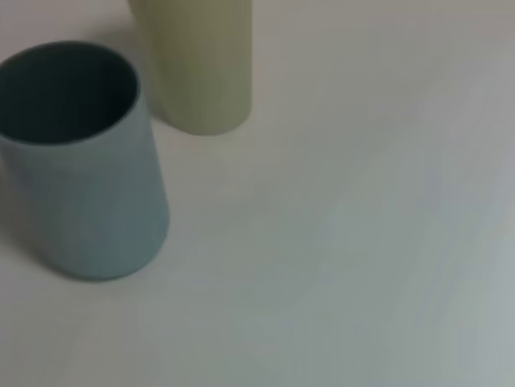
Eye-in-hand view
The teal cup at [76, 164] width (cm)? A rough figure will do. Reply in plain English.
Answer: Edge to edge, the teal cup at [76, 164] spans 6 cm.
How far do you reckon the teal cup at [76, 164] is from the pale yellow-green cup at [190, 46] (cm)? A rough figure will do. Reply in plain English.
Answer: A straight line from the teal cup at [76, 164] to the pale yellow-green cup at [190, 46] would be 11 cm long.
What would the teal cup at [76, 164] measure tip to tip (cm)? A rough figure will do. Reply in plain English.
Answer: Judging from the image, the teal cup at [76, 164] is about 11 cm long.
